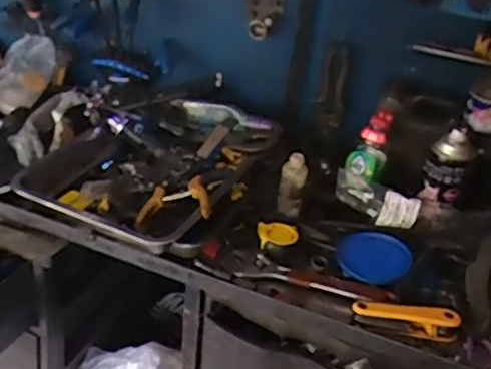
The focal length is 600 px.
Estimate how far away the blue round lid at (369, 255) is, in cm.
88.1
